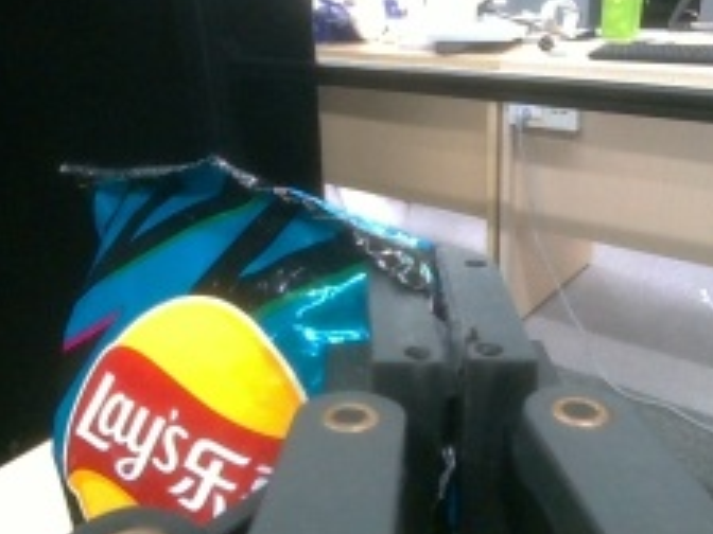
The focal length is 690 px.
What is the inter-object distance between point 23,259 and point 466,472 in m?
1.391

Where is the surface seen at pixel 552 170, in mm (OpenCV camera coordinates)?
(460, -228, 1617)

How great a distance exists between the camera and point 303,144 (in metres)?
1.391

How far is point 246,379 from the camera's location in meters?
0.129

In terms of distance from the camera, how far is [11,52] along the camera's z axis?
1.210 meters

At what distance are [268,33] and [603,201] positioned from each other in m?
0.831

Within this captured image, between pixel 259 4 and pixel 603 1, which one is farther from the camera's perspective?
pixel 603 1

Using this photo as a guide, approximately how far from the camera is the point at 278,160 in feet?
4.760

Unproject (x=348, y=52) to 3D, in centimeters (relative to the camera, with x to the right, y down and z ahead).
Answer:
(-2.0, -55.6, 178.2)

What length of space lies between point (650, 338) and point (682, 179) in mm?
547

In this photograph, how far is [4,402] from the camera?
136.3 centimetres

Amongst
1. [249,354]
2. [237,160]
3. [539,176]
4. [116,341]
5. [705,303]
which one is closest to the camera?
[249,354]

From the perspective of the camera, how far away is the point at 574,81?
3.415 ft

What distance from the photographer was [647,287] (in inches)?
82.17

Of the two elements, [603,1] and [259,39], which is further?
[603,1]

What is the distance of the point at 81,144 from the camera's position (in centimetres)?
134.1

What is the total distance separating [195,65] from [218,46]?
0.061 metres

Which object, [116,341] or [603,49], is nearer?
[116,341]

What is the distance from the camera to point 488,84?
3.711 ft

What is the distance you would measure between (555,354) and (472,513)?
5.914 ft

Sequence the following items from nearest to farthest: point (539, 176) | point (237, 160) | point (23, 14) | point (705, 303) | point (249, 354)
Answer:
point (249, 354), point (23, 14), point (237, 160), point (539, 176), point (705, 303)

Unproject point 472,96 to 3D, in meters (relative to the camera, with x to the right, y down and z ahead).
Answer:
(0.193, -0.283, 1.144)

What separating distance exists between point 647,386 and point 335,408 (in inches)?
69.22
